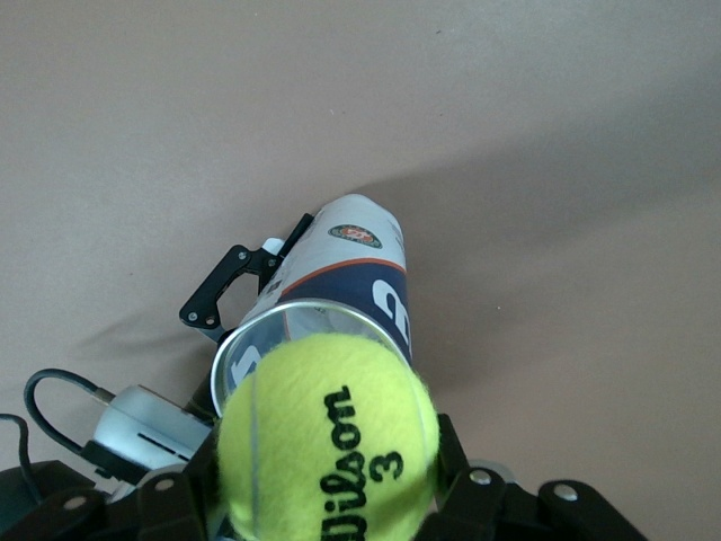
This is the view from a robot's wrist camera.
Seen from the camera, the spot at pixel (x=617, y=295) lies at a depth of 348 mm.
The estimated depth of the spot at pixel (x=184, y=92) from the camera is 320 mm.
In this image, the depth of the spot at pixel (x=616, y=481) is roughly 413 mm.
The depth at the spot at pixel (x=673, y=127) is 301 mm.
Measured from the camera, the spot at pixel (x=245, y=372) is 171 mm away.
